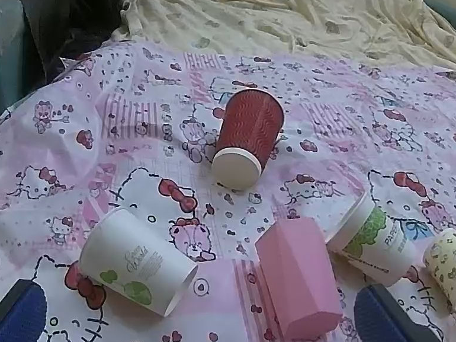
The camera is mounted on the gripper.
toward the red cup at (247,139), the camera-relative depth direction for the pink cup at (295,286): farther
Considering only the image's vertical axis, the way the red cup at (247,139) lies from the pink cup at (295,286) is up.
Carrying the white cup at (138,264) to the red cup at (247,139) means a horizontal move to the right in the frame.
toward the red cup at (247,139), the camera-relative depth direction for the white cup at (138,264): farther
